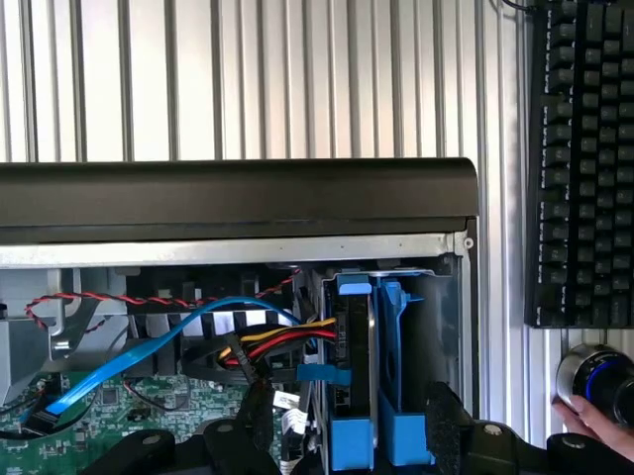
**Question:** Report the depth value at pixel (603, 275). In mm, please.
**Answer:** 343 millimeters.

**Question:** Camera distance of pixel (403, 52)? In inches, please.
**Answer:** About 14.1 inches from the camera.

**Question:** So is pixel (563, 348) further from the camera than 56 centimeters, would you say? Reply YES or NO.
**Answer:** NO.

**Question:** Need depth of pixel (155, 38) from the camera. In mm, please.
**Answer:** Looks like 340 millimeters.

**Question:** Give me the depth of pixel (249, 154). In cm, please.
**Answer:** 34.7 centimeters, roughly.

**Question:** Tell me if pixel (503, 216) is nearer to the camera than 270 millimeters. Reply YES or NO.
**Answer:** NO.

